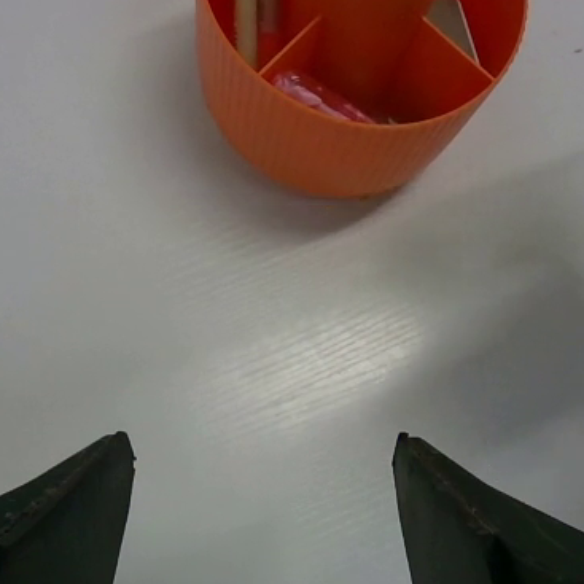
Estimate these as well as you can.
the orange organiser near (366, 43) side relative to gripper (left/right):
right
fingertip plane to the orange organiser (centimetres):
20.8
